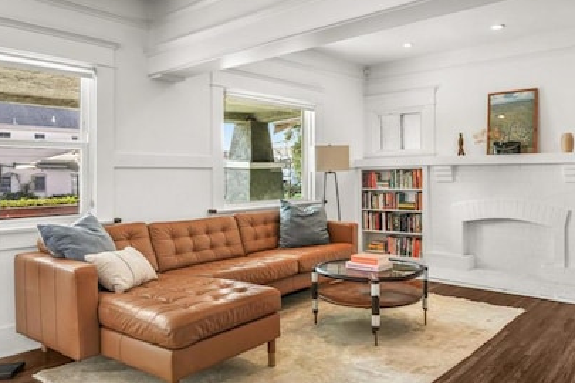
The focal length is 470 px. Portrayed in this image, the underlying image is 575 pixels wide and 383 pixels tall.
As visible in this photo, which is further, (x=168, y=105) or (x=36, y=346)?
(x=168, y=105)

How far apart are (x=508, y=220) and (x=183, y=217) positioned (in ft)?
11.7

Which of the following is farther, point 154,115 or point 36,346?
point 154,115

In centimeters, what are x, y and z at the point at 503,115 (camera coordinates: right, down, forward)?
(253, -89, 524)

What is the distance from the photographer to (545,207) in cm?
483

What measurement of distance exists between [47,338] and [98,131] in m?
1.62

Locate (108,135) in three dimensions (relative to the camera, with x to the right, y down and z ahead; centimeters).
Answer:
(-147, -47, 399)

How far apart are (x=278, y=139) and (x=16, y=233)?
295cm

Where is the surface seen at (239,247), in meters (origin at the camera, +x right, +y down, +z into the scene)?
(-0.44, 0.52, 4.51)

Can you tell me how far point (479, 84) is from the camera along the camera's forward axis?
545cm

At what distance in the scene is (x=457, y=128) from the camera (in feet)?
18.5

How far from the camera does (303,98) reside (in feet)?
18.7

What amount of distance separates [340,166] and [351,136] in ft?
3.69

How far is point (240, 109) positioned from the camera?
5.19 m

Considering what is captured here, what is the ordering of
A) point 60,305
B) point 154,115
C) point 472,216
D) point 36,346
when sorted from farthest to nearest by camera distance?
point 472,216
point 154,115
point 36,346
point 60,305

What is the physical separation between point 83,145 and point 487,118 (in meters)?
4.32

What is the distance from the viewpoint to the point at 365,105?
658 cm

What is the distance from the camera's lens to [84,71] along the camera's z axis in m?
3.86

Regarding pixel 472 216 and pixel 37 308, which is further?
pixel 472 216

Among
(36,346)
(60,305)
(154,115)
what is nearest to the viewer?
(60,305)

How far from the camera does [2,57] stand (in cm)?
348

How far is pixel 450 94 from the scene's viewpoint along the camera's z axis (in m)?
5.69

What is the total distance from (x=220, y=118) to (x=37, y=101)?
1670 millimetres
